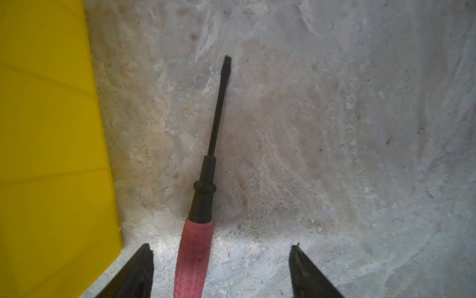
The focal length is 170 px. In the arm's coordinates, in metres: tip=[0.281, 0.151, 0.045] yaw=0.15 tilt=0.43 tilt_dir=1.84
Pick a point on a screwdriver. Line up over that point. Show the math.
Screwdriver: pixel (195, 241)
Going straight down, the gripper lands at: (231, 225)
Gap right in the picture ≈ -0.023 m
Gap up in the picture ≈ -0.003 m
Picture right, in the arm's axes = (cos(yaw), sin(yaw)) = (cos(0.15), sin(0.15)) = (0.989, 0.149)
Picture up, in the arm's axes = (-sin(yaw), cos(yaw)) = (-0.149, 0.989)
Move = gap right · picture right + gap up · picture up = -0.023 · (0.989, 0.149) + (-0.003) · (-0.149, 0.989) = (-0.022, -0.006) m
Goal = tip + move = (0.281, 0.151) + (-0.022, -0.006) = (0.259, 0.145) m
Distance to move = √((-0.022)² + (-0.006)²) = 0.023 m
Lined up already (within 0.02 m)? 0.023 ≥ 0.02, so no
